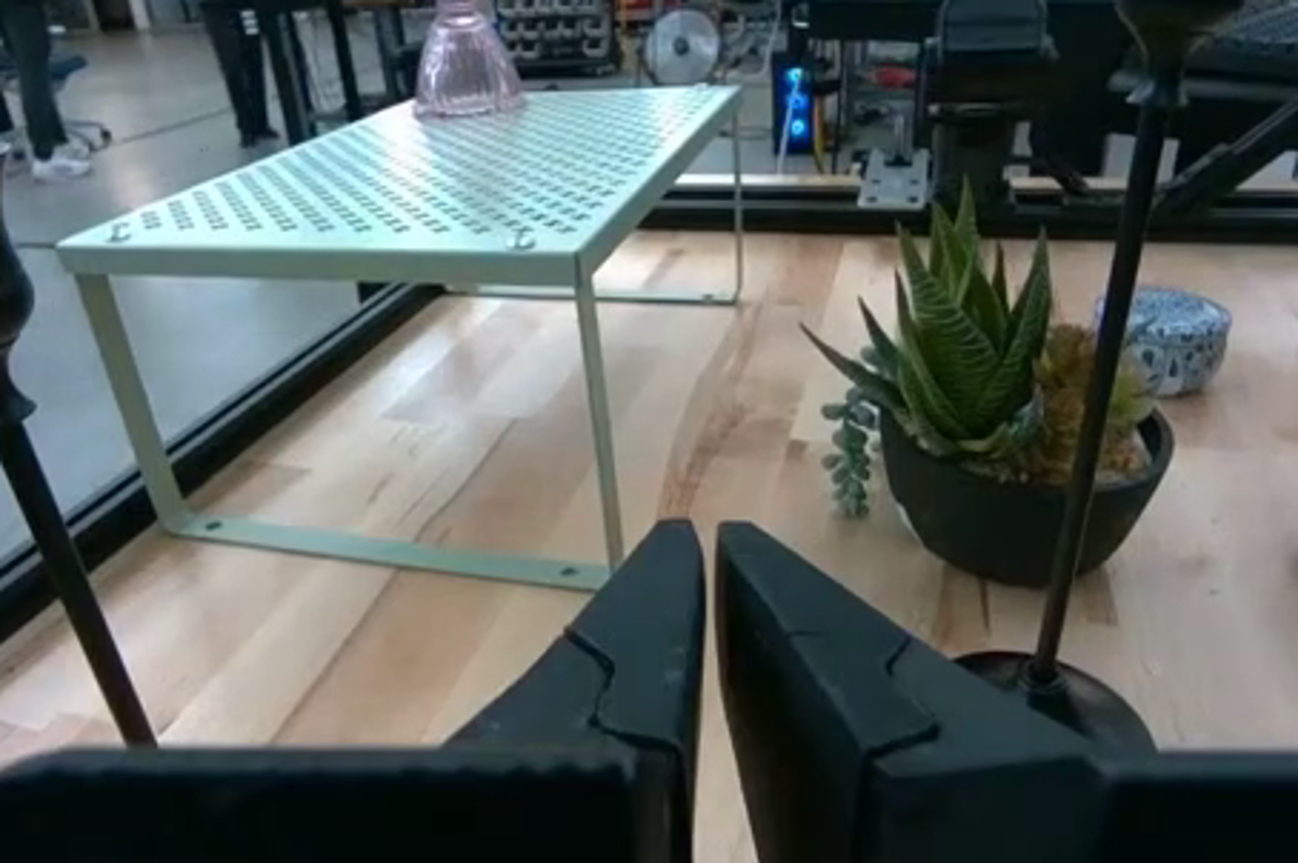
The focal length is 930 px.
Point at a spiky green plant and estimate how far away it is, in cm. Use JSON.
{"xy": [947, 375], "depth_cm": 33.8}
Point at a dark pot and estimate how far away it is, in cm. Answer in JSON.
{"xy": [979, 518], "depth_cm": 33.8}
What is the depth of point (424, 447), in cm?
47.8
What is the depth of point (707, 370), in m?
0.542
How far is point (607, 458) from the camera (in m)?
0.345
